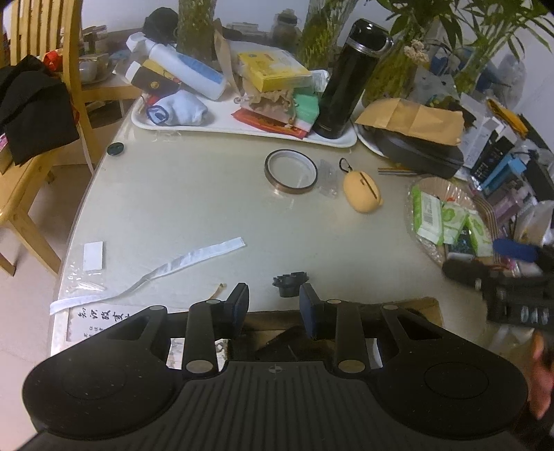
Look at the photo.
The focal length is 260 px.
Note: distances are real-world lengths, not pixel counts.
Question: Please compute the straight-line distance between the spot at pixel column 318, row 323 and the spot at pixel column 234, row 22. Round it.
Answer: Estimated: 1.01 m.

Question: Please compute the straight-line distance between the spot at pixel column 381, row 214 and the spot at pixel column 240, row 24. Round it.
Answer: Estimated: 0.82 m.

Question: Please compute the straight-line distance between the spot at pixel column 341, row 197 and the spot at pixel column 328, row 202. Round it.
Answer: Estimated: 0.03 m.

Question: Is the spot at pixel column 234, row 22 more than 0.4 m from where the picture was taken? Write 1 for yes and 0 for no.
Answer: 1

